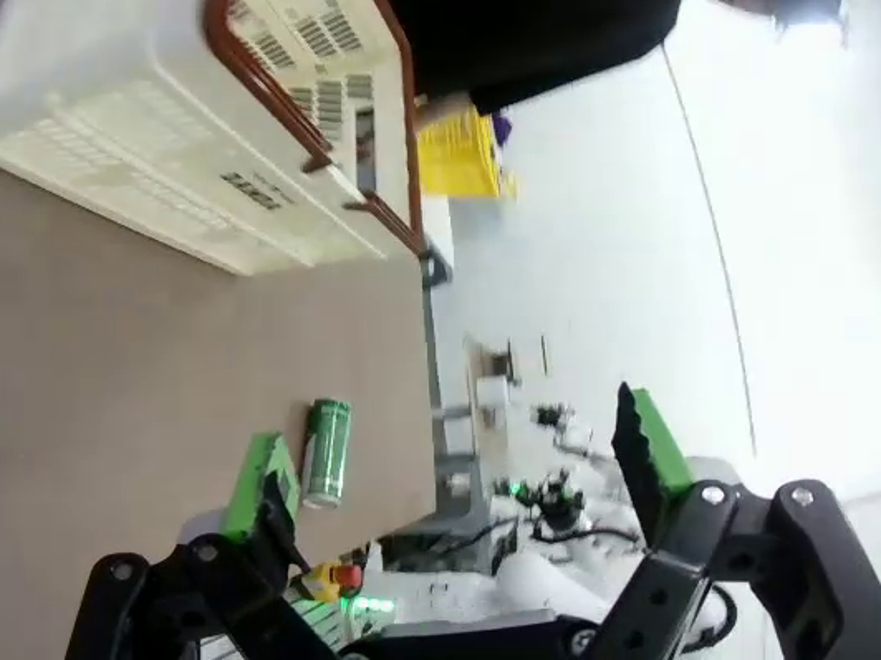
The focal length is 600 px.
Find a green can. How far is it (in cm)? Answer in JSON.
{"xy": [330, 416], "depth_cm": 73.1}
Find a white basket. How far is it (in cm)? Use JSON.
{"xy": [106, 98], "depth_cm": 27.5}
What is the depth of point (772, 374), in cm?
408.9
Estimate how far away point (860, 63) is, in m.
4.195
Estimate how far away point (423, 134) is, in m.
1.539
